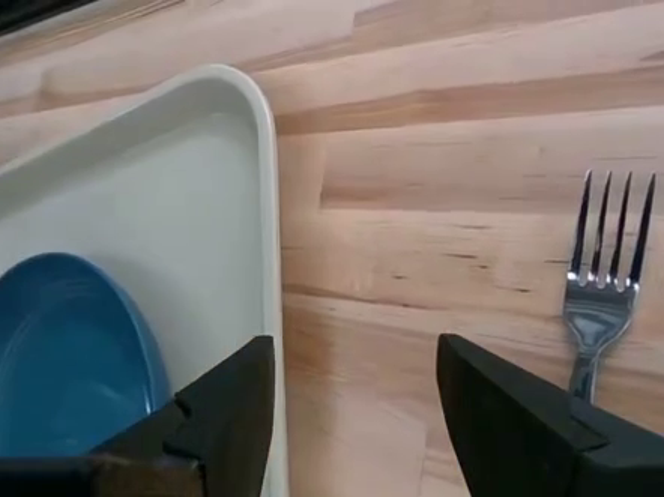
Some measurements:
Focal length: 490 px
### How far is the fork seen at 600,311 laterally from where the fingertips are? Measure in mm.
Right 99 millimeters

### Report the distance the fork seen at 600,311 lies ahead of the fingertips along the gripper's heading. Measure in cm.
7.3 centimeters

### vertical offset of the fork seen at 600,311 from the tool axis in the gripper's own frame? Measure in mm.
Down 24 millimeters

